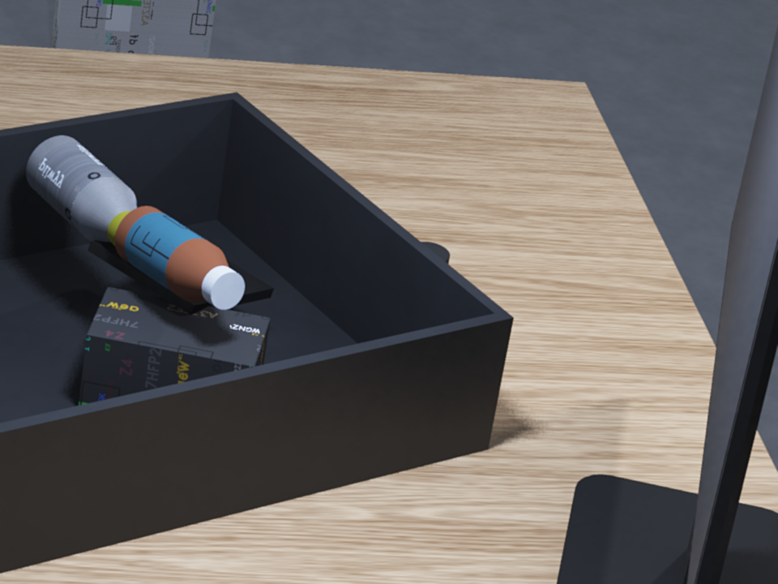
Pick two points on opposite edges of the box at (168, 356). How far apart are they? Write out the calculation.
Real span: about 12.2 cm
Edge pixels: (86, 345), (244, 368)
Span in pixels = sqrt((244 - 86)^2 + (368 - 345)^2) = 160 px
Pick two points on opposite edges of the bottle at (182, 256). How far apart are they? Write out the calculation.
Real span: about 4.6 cm
Edge pixels: (164, 285), (197, 234)
Span in pixels = sqrt((197 - 164)^2 + (285 - 234)^2) = 61 px
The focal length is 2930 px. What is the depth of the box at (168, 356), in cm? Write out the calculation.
Distance = focal length * real span / span in pixels = 2930 * 12.2 / 160 = 223.4 cm
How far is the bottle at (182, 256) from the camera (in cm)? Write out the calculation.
Distance = focal length * real span / span in pixels = 2930 * 4.6 / 61 = 221.0 cm
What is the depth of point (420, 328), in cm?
231.5
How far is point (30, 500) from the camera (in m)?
2.030
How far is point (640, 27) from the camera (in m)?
5.224
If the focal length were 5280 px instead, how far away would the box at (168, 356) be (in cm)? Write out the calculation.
Distance = focal length * real span / span in pixels = 5280 * 12.2 / 160 = 402.6 cm
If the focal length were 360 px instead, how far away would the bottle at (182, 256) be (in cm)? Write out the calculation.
Distance = focal length * real span / span in pixels = 360 * 4.6 / 61 = 27.1 cm
